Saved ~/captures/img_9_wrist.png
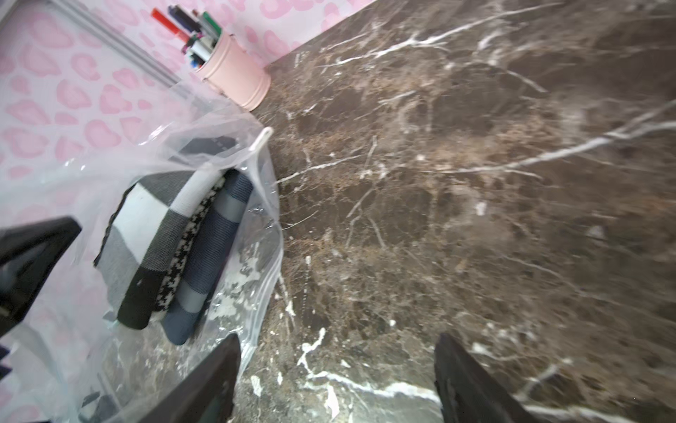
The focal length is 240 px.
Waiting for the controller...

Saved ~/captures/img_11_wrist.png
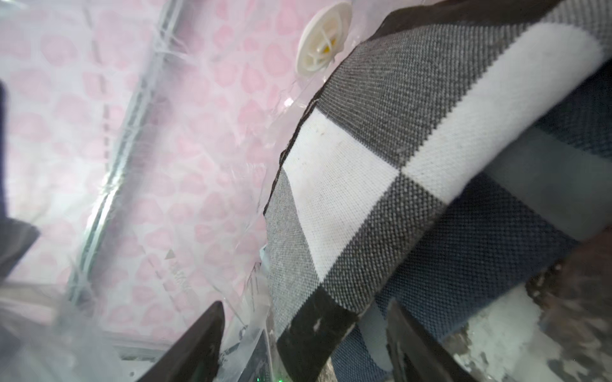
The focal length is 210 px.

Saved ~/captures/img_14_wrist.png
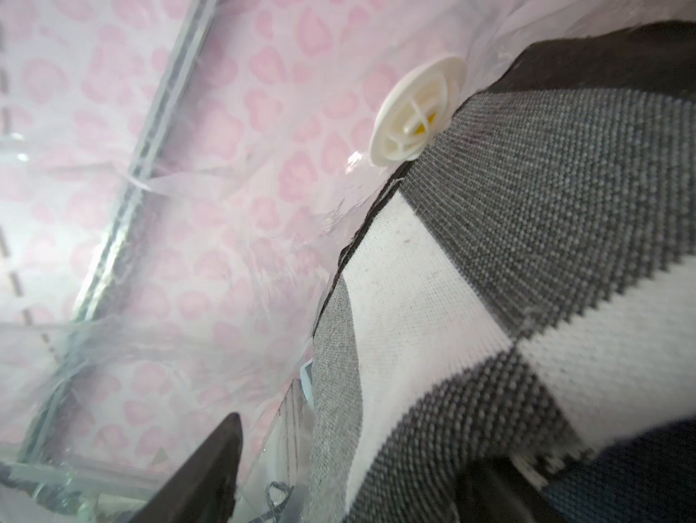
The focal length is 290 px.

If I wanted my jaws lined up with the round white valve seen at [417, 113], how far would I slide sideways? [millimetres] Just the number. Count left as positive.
-29
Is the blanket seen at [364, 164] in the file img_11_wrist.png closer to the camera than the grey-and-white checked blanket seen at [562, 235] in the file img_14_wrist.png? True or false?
False.
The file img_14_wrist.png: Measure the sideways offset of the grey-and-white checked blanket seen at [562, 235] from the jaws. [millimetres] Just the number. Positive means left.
-71
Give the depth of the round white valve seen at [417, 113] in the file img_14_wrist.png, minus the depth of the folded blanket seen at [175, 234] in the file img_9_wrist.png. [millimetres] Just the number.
-203
